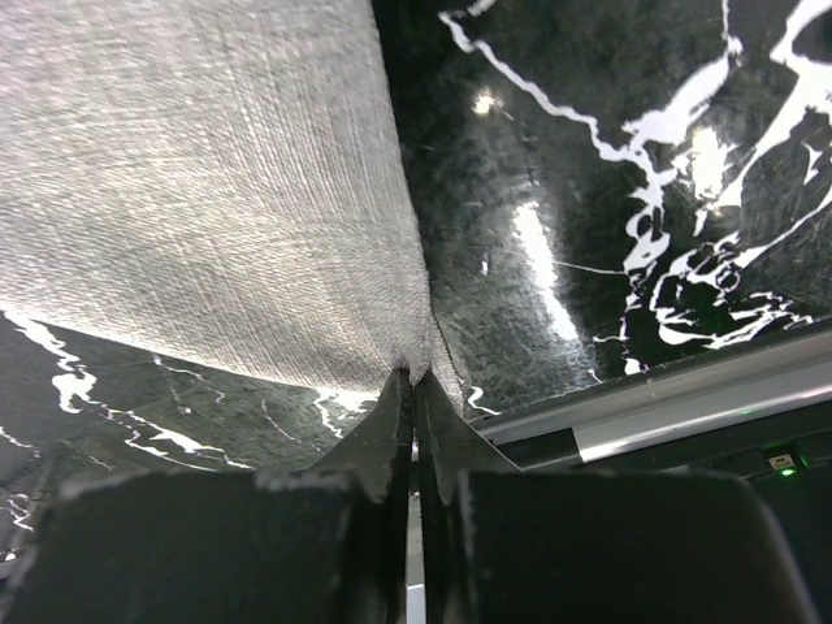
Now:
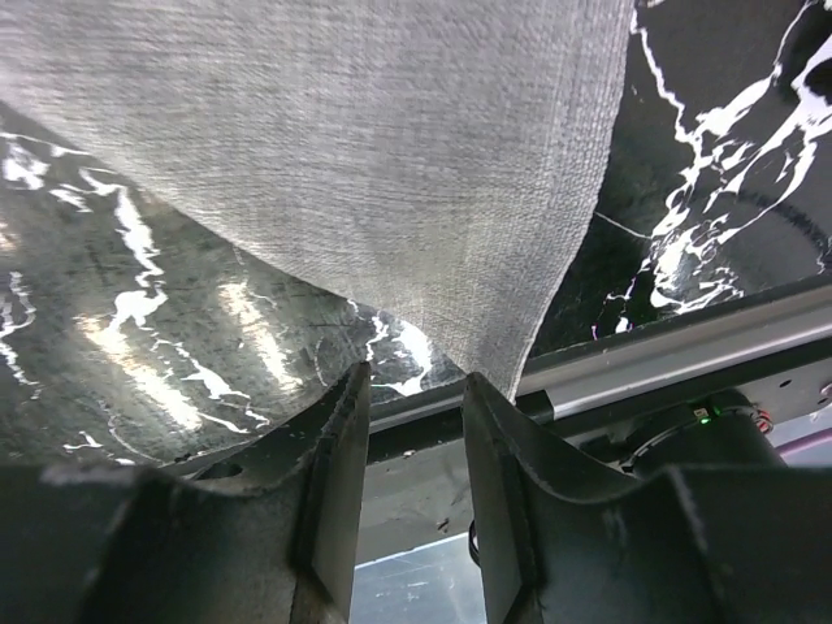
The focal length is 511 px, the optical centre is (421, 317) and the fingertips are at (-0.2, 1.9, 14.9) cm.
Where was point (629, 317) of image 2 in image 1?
[639, 358]
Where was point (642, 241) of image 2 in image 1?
[614, 277]
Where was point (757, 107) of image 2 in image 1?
[721, 98]
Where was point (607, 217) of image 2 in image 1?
[549, 258]
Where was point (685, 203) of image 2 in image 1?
[659, 228]
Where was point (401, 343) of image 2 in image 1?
[349, 401]
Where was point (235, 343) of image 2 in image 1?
[182, 409]
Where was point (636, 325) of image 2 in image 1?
[653, 365]
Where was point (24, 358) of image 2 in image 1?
[9, 429]
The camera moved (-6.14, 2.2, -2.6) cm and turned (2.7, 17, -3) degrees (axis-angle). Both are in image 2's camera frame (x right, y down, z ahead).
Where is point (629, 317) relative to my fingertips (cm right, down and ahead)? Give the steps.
Same point in image 1: (639, 358)
Lens distortion: small
Corrected for the turn = (639, 358) rotated by (-2.7, -17, 3) degrees = (474, 385)
Disparity in x = 474 - 629 = -155 px
Pixels from centre = 474 - 421 = 53 px
Depth = (focal length * move right - pixels from centre * move ahead) / disparity = (511 * (-6.14) - 53 * (-2.6)) / (-155) = (-3137.54 - (-137.8)) / (-155) = -2999.74 / (-155) = 19.4 cm
Right of the camera = (x - centre x) * depth / focal length = (629 - 421) * 19.4 / 511 = 7.9 cm
Down from the camera = (y - centre y) * depth / focal length = (317 - 317) * 19.4 / 511 = 0.0 cm
From the fingertips = (right, down, depth) - fingertips = (7.9, 0.0, 19.4) - (-0.2, 1.9, 14.9) = (8.1, -1.9, 4.5) cm
Would the fingertips close on that exact spot? no
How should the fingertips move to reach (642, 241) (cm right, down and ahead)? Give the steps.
Same point in image 1: (614, 277)
Lens distortion: small
Corrected for the turn = (614, 277) rotated by (-2.7, -17, 3) degrees = (455, 309)
Disparity in x = 455 - 642 = -187 px
Pixels from centre = 455 - 421 = 34 px
Depth = (focal length * move right - pixels from centre * move ahead) / disparity = (511 * (-6.14) - 34 * (-2.6)) / (-187) = (-3137.54 - (-88.4)) / (-187) = -3049.14 / (-187) = 16.3 cm
Right of the camera = (x - centre x) * depth / focal length = (642 - 421) * 16.3 / 511 = 7.0 cm
Down from the camera = (y - centre y) * depth / focal length = (241 - 317) * 16.3 / 511 = -2.4 cm
From the fingertips = (right, down, depth) - fingertips = (7.0, -2.4, 16.3) - (-0.2, 1.9, 14.9) = (7.2, -4.3, 1.4) cm
Would the fingertips close on that exact spot? no
